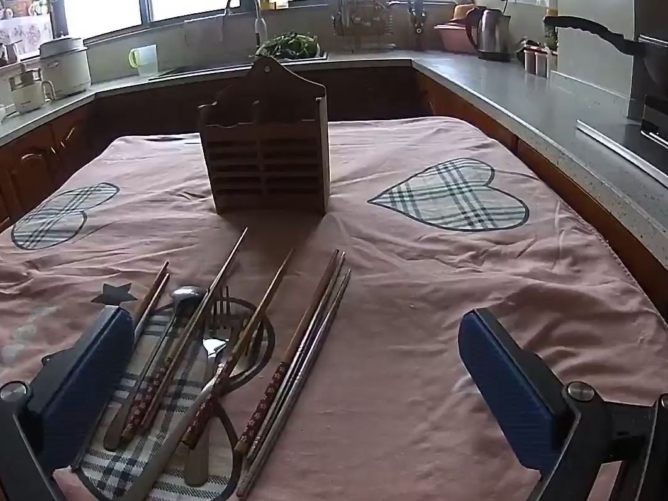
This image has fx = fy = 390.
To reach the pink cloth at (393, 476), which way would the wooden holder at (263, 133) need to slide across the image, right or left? Right.
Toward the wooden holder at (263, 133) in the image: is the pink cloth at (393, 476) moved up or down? Up.
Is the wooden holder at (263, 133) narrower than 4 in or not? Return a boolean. False
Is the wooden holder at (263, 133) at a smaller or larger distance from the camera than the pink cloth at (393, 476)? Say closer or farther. Farther.
